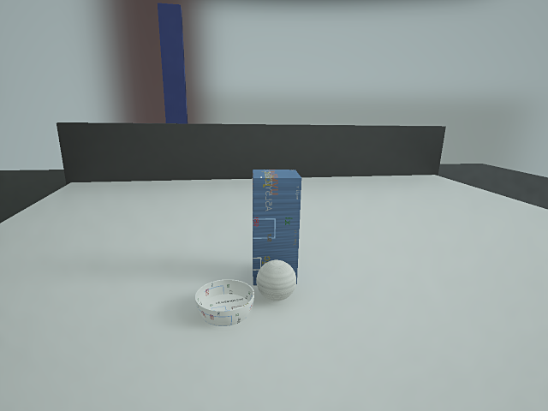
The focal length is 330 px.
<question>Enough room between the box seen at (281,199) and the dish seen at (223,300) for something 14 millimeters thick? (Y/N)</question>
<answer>Y</answer>
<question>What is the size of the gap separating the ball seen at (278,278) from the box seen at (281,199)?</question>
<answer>5 millimeters</answer>
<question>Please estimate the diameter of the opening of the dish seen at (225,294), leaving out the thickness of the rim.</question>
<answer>56 millimeters</answer>
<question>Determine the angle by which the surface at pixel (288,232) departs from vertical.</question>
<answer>0 degrees</answer>
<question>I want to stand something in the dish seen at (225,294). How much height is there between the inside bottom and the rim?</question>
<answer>15 millimeters</answer>
